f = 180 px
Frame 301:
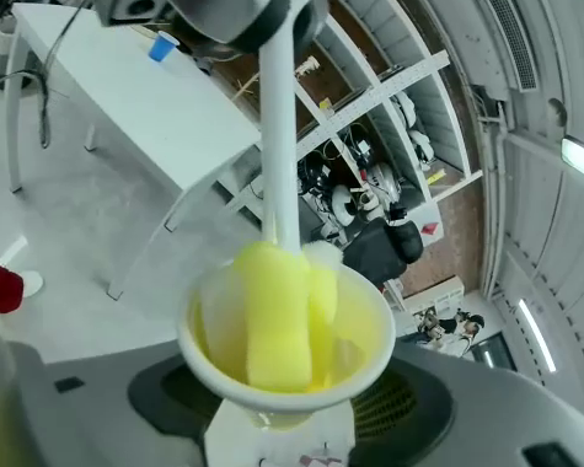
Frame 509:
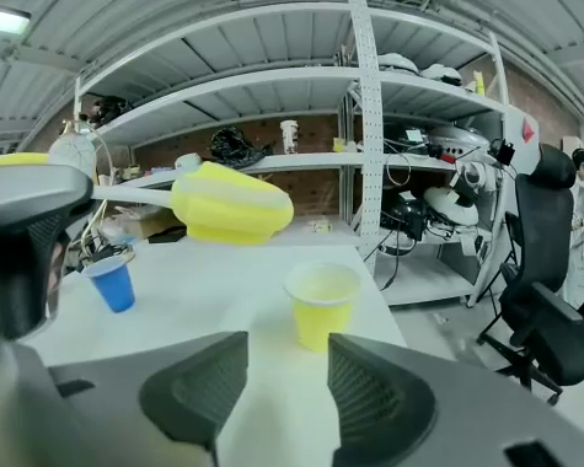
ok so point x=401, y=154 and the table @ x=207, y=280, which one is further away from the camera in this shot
point x=401, y=154
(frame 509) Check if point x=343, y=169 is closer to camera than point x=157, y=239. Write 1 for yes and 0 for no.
0
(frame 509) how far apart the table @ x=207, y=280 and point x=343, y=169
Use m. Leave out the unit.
1.35
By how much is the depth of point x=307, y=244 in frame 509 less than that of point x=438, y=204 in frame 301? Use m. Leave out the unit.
1.17
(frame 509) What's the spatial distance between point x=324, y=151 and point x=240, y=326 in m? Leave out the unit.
1.49
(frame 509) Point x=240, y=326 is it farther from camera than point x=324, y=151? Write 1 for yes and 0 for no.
0
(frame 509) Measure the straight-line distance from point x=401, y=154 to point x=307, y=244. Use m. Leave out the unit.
0.67
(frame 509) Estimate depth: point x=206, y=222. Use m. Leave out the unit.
0.12
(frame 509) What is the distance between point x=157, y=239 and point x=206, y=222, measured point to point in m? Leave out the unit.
1.30
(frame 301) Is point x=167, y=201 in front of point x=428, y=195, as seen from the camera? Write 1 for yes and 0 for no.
1
